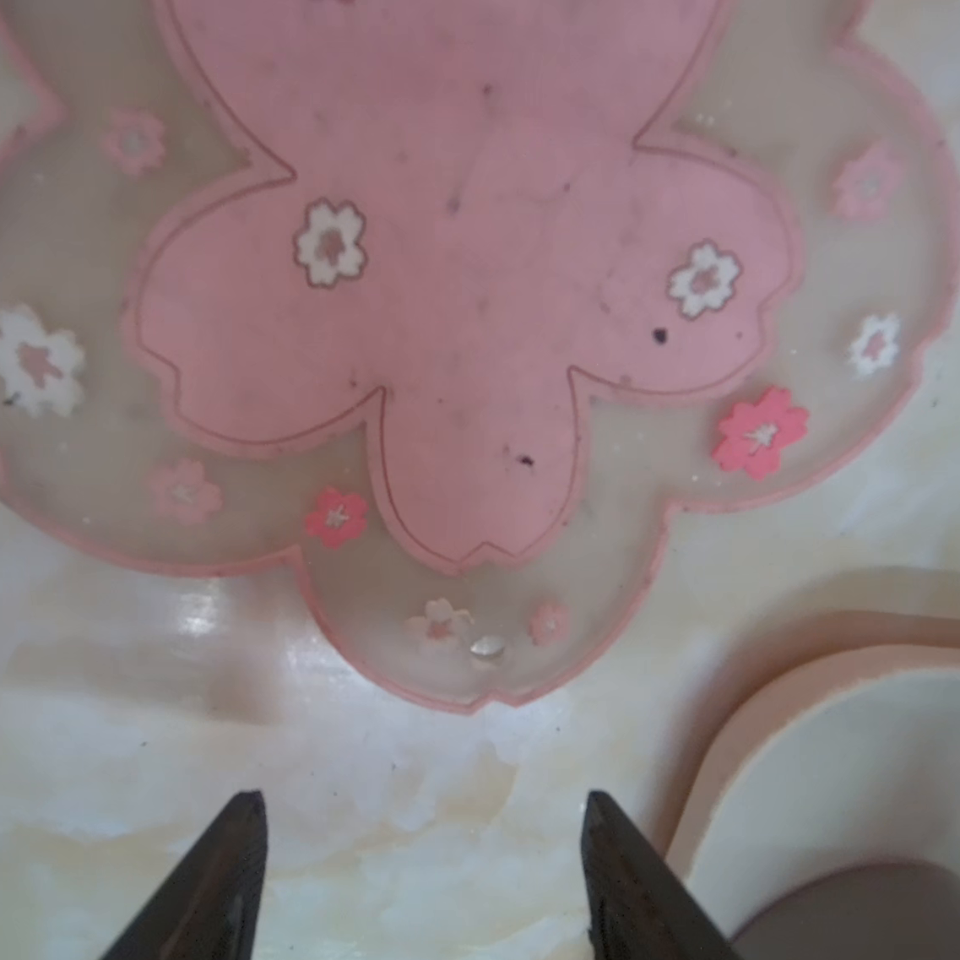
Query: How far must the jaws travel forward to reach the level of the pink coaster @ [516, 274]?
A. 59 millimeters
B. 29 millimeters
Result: B
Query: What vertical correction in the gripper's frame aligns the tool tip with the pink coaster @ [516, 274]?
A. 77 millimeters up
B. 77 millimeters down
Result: A
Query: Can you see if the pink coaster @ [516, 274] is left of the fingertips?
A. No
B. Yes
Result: A
